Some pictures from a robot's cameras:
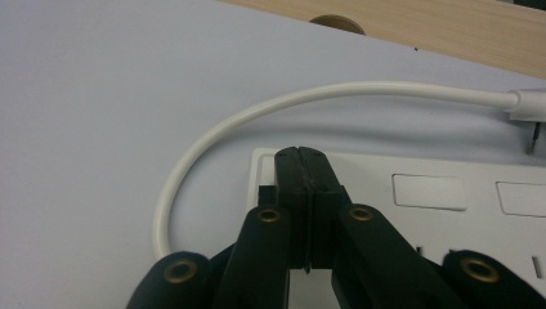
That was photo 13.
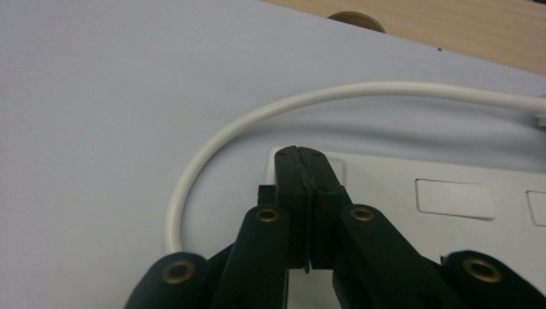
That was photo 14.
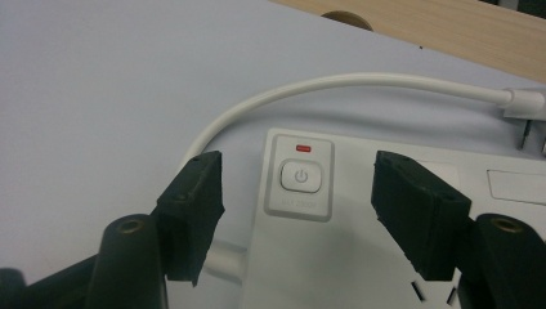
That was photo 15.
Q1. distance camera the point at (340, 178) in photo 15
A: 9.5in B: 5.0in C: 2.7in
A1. B

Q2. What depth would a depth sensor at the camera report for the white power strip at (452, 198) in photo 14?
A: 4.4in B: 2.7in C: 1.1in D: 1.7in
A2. A

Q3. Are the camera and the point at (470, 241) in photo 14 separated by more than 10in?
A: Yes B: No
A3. B

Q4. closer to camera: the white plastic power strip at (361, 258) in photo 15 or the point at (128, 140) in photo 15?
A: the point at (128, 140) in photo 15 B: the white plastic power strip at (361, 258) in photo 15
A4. B

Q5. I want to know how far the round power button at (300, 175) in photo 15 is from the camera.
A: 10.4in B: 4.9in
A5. B

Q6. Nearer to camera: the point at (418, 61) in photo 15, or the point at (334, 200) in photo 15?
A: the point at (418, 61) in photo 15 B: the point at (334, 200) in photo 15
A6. B

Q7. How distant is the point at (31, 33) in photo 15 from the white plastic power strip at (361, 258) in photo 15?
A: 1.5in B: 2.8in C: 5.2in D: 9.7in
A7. D

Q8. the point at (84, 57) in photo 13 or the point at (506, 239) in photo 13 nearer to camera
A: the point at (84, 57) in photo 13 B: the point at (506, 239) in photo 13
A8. B

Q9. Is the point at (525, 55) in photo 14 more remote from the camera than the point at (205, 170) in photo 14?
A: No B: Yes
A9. B

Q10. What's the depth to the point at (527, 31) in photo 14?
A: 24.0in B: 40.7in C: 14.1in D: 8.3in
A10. D

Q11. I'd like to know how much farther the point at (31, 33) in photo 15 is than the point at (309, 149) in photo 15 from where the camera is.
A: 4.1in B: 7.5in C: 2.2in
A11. C

